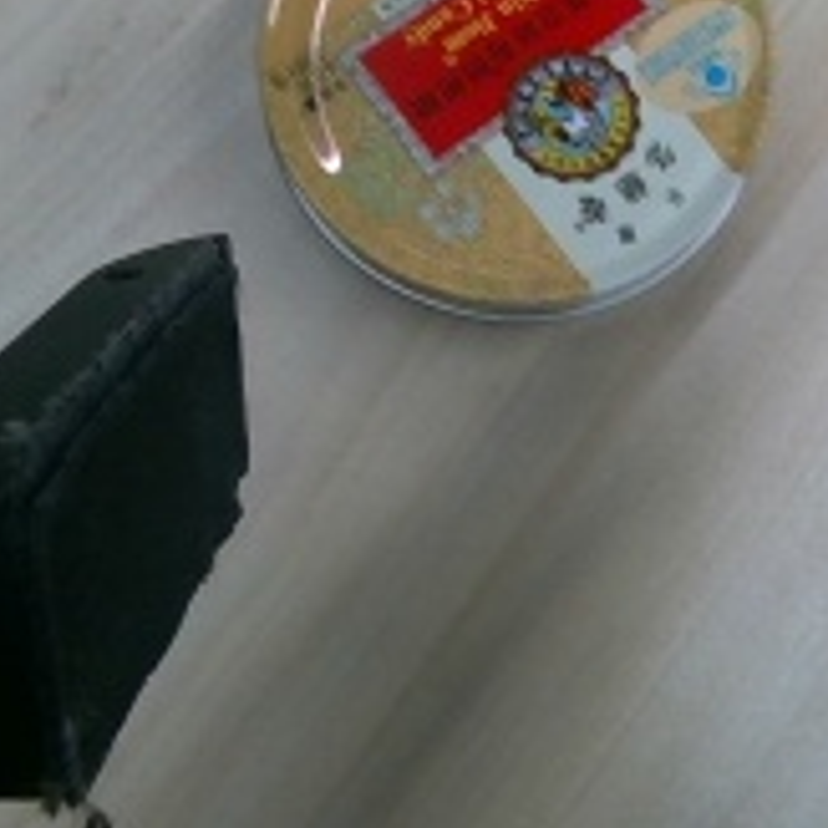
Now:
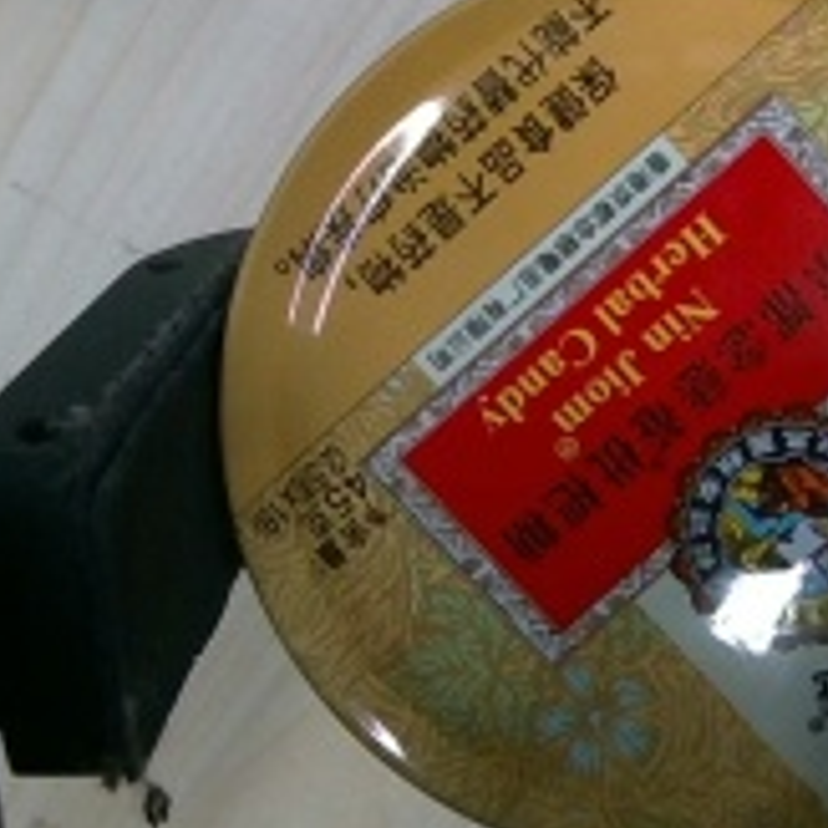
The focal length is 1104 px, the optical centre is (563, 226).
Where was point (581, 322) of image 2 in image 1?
moved
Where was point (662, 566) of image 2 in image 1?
moved
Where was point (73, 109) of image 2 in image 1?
out of view
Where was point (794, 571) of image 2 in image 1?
moved
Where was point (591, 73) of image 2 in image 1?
moved
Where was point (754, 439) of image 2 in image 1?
moved
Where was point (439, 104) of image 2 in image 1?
moved
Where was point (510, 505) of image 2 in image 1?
moved
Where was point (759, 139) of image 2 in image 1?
moved
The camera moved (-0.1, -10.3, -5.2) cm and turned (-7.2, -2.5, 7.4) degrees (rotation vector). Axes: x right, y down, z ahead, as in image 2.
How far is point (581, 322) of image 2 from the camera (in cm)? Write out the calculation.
Same point in image 1: it moved, so can't triangulate
Estimated depth ~ 7.7 cm
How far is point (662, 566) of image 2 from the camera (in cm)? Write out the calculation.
Same point in image 1: it moved, so can't triangulate
Estimated depth ~ 7.7 cm
